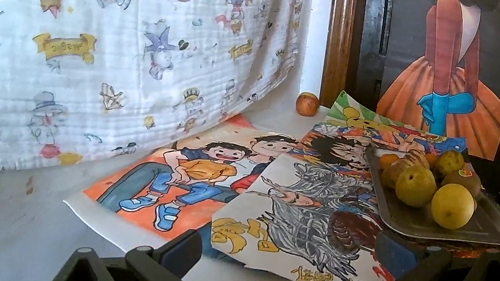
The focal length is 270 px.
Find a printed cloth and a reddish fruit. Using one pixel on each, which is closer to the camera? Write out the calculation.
Printed cloth: pixel (139, 22), depth ≈ 24.2 cm
Reddish fruit: pixel (307, 103), depth ≈ 74.1 cm
Depths: 24.2 < 74.1
Closer: printed cloth
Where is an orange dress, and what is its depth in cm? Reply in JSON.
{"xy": [455, 58], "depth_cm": 86.3}
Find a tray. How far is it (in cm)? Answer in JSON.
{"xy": [415, 222], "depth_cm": 29.7}
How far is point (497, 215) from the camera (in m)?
0.299
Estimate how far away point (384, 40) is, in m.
0.914
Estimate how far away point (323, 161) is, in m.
0.444
